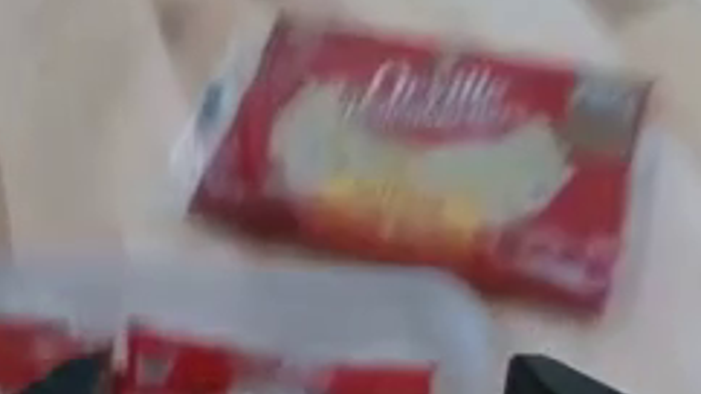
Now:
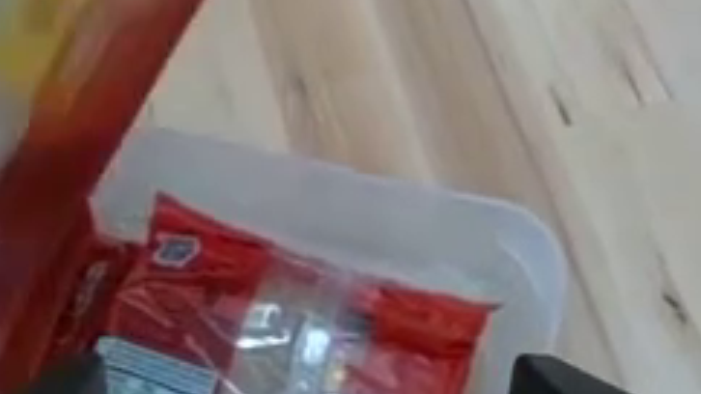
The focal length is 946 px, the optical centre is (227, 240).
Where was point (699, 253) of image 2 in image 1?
[627, 347]
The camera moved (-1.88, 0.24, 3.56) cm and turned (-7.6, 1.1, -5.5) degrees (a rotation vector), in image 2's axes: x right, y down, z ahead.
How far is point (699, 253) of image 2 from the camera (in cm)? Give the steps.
Match in image 1: (627, 347)
Lens distortion: small
With the camera's turn undone = (627, 347) rotated by (7.6, -1.1, 5.5) degrees = (597, 257)
Shift in x = 597 - 699 = -102 px
Pixels from centre = 597 - 227 = 370 px
Depth = (focal length * move right - pixels from centre * move ahead) / shift = (946 * (-1.88) - 370 * 3.56) / (-102) = (-1778.48 - 1317.2) / (-102) = -3095.68 / (-102) = 30.3 cm
